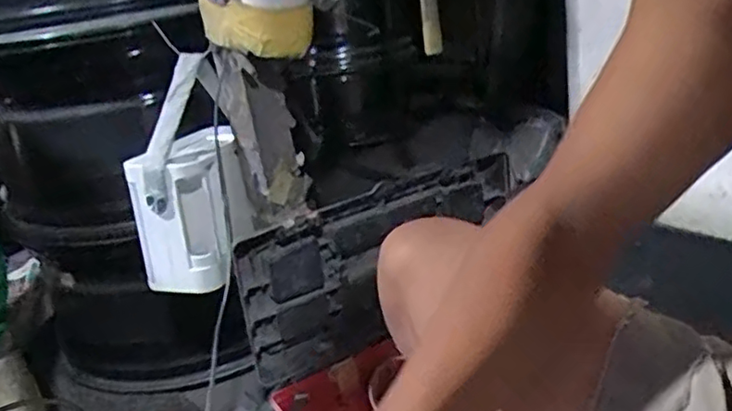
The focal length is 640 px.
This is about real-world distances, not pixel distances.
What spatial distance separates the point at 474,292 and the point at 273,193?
0.405 meters

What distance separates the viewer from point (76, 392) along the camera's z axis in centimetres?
107.2

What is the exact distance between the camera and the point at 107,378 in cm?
108.2

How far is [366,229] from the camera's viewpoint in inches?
31.62

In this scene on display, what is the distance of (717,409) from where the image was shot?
1.294 ft

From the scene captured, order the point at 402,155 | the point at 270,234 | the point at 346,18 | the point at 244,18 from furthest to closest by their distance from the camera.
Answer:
the point at 402,155 > the point at 346,18 > the point at 270,234 > the point at 244,18

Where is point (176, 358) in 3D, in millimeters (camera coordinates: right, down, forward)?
(-325, 263, 1091)

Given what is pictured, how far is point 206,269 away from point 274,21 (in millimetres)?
289

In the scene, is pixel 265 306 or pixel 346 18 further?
pixel 346 18

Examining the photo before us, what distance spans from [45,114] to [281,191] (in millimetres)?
384

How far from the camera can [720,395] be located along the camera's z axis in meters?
0.400

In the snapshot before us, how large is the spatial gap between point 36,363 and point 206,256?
0.496 metres

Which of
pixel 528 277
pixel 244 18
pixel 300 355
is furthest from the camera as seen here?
pixel 300 355

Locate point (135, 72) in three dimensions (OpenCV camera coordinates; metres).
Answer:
(-0.324, -0.187, 0.896)

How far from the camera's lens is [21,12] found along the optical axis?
33.80 inches

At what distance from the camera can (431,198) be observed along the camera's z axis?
86.2cm

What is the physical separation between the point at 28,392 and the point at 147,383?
0.248 meters

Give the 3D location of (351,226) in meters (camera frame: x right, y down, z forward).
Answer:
(-0.018, 0.026, 0.788)

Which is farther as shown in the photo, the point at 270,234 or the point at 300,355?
the point at 300,355

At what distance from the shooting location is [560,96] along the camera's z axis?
4.839 feet

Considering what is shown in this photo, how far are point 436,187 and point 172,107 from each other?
0.359m

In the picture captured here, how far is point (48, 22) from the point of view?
32.75 inches

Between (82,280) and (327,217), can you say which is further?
(82,280)
